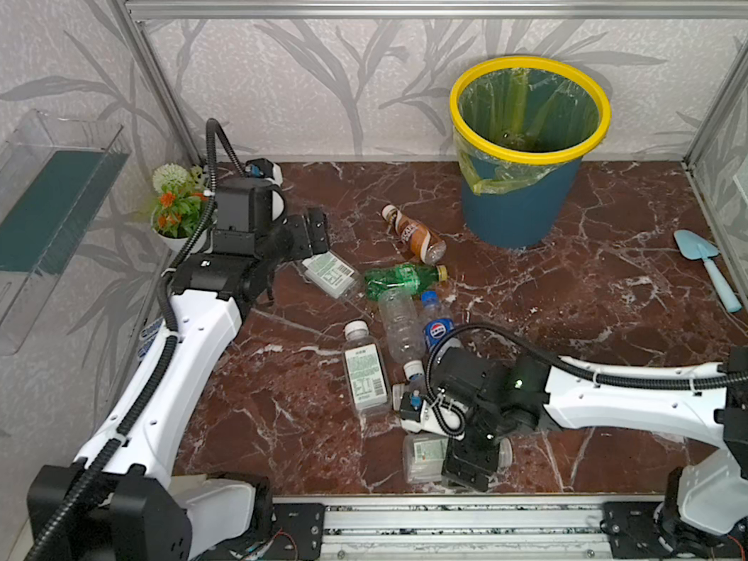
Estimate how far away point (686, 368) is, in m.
0.496
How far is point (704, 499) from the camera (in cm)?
58.6
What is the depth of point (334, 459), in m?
0.819
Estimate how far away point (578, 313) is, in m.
0.990
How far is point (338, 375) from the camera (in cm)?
90.2
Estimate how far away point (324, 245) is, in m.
0.745
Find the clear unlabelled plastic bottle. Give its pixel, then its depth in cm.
(400, 309), 92.8 cm
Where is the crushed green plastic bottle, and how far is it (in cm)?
(400, 275), 99.6 cm
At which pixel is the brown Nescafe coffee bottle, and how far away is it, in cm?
(415, 242), 102.8 cm
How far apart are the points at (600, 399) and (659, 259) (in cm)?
62.8
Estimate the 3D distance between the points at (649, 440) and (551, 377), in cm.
38.8
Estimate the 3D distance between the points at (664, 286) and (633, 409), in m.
0.591
